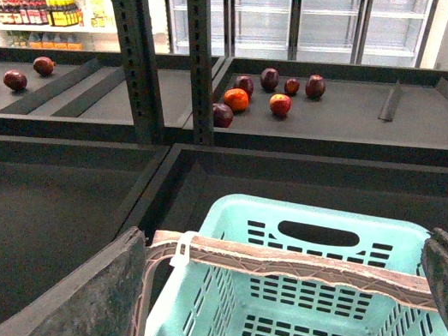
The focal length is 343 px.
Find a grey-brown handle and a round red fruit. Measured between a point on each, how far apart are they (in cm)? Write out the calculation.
Grey-brown handle: at (320, 268), depth ≈ 23.9 cm
Round red fruit: at (280, 105), depth ≈ 118.3 cm
Gap in the image plane ≈ 28.6 cm
Depth gap = 118.3 − 23.9 = 94.4 cm
Distance = √(gap in the image plane² + depth gap²) = √(28.6² + 94.4²) = 98.6 cm
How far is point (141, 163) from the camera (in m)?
0.866
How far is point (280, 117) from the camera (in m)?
1.186
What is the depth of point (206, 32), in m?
0.696
